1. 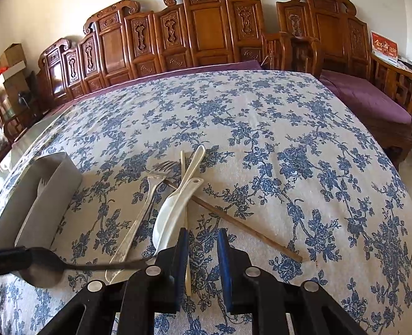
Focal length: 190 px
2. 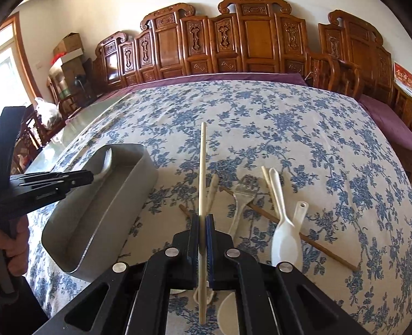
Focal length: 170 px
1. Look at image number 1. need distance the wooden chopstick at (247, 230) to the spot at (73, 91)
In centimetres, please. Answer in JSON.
{"answer_cm": 182.8}
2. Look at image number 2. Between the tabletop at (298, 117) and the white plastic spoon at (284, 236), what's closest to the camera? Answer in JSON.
{"answer": "white plastic spoon"}
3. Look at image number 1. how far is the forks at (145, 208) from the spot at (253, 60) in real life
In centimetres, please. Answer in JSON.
{"answer_cm": 116.2}
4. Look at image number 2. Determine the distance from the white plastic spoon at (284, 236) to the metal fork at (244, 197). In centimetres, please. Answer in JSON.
{"answer_cm": 8.0}
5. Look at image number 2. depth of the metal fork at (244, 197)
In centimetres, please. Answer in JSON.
{"answer_cm": 21.0}
